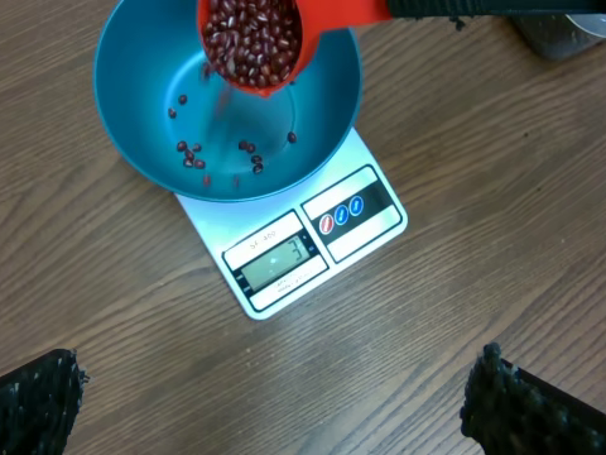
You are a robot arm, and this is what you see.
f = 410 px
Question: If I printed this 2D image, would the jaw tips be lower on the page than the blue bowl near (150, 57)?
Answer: Yes

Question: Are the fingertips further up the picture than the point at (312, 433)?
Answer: Yes

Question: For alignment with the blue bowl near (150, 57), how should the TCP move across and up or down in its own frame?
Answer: Left by 94 mm and up by 53 mm

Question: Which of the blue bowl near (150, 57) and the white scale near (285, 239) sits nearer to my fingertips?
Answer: The white scale

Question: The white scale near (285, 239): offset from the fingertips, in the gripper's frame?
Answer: Right by 4 mm, down by 78 mm and forward by 216 mm

